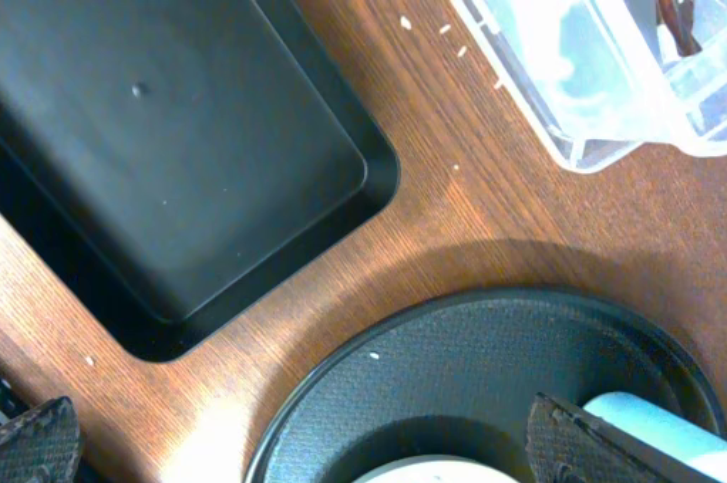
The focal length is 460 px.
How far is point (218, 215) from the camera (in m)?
0.292
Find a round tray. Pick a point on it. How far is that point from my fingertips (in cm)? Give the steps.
Where the fingertips would meet: pixel (303, 420), depth ~ 9.5 cm
Round tray: pixel (421, 391), depth ~ 32.7 cm
Ahead = object depth - fingertip depth = 32.7 - 9.5 = 23.2 cm
Right of the fingertips ~ 8.2 cm
Down from the fingertips ~ 6.1 cm
Distance = sqrt(ahead**2 + right**2 + down**2) = sqrt(23.2**2 + 8.2**2 + 6.1**2) = 25.4 cm
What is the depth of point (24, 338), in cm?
30.1
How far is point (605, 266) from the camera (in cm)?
32.0
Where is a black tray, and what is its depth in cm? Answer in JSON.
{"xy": [155, 127], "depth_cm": 27.8}
